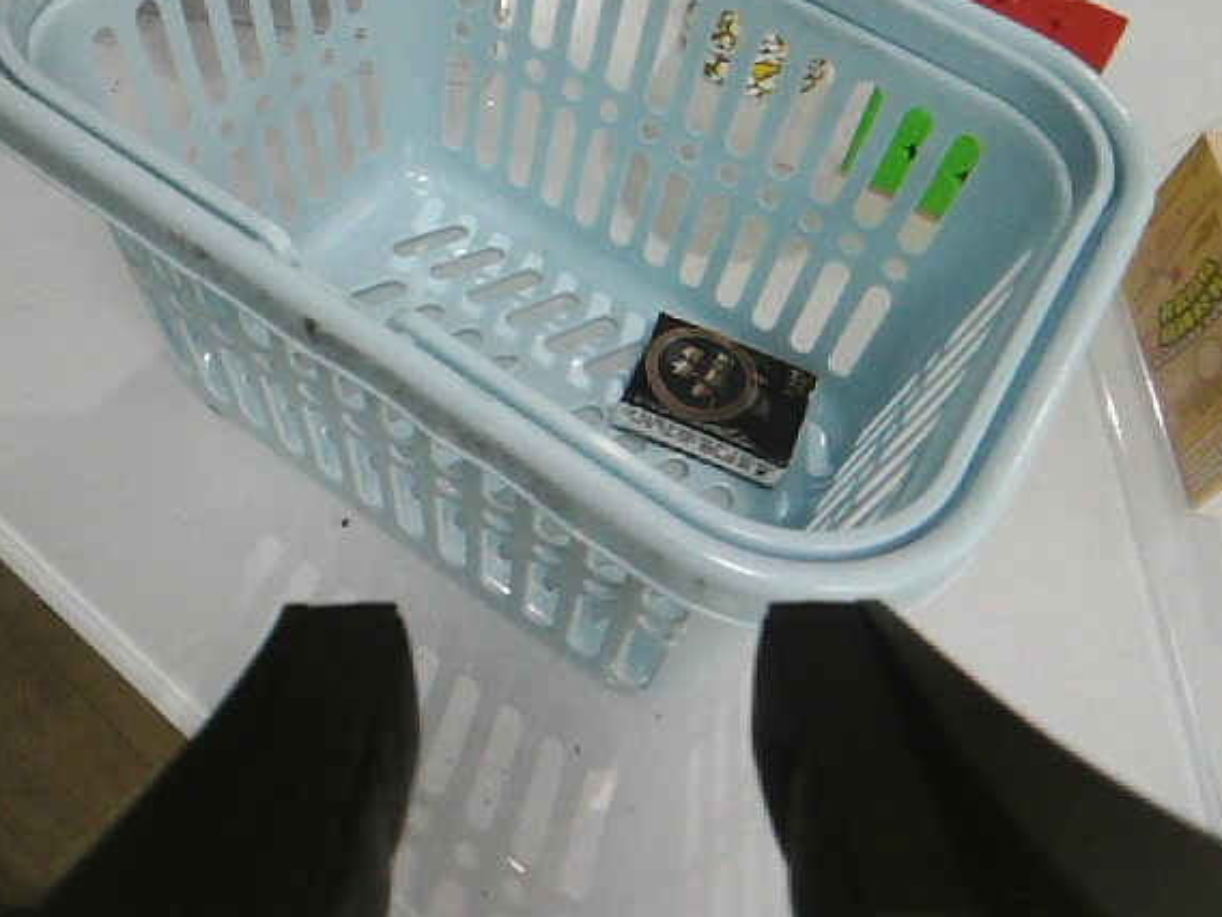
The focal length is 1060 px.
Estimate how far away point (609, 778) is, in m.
0.382
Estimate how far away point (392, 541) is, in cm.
42.0
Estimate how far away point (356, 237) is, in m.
0.494
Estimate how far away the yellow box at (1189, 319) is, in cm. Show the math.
True size ≈ 15.7 cm
Edge pixels: (1189, 153), (1189, 496)
Size in the image = 496 − 153 = 343 px
Distance = focal length × true size ÷ size in the image = 1060 × 15.7 ÷ 343 = 48.5 cm
